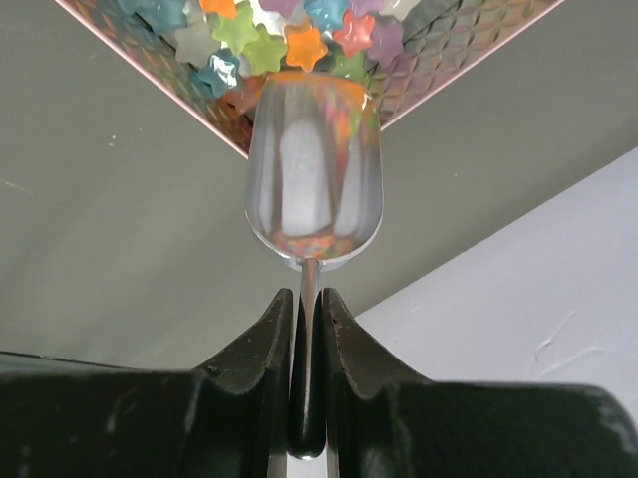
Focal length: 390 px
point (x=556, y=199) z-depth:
41.1 centimeters
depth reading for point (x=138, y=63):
14.4 centimeters
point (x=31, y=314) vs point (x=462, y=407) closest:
point (x=462, y=407)
